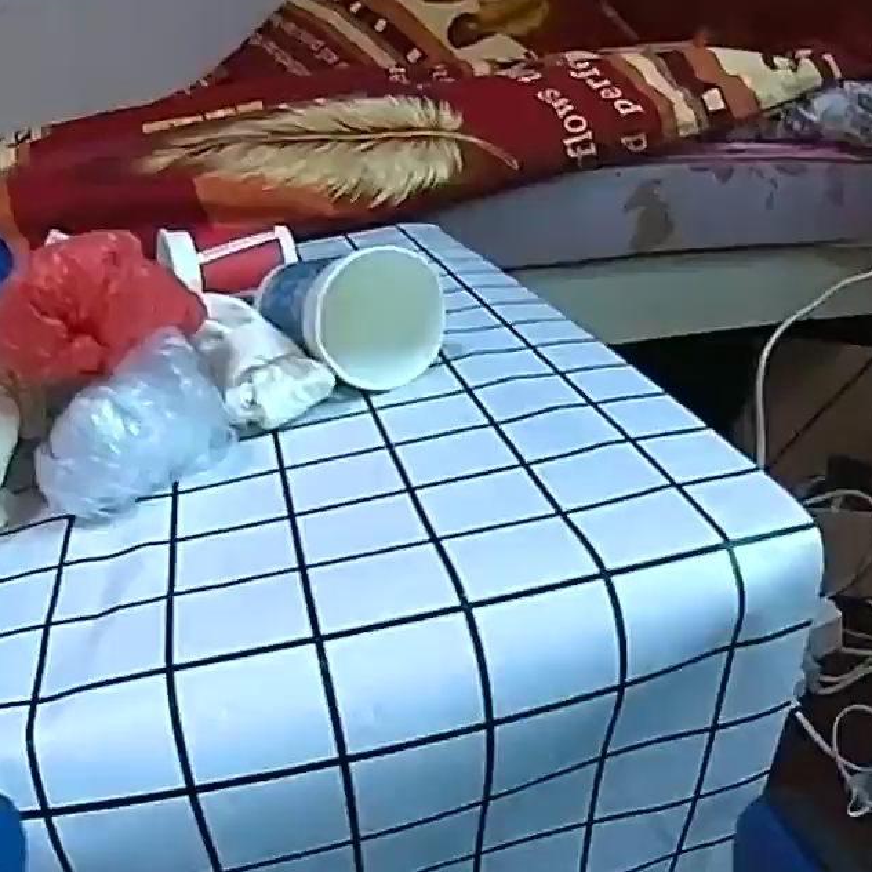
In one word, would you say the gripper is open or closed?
open
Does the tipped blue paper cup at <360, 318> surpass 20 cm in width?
no
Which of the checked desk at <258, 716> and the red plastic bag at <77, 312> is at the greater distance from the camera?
red plastic bag
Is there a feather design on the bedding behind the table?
yes, there is
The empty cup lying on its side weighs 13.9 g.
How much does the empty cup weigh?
13.9 g
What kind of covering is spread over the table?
a white cloth with black grid lines
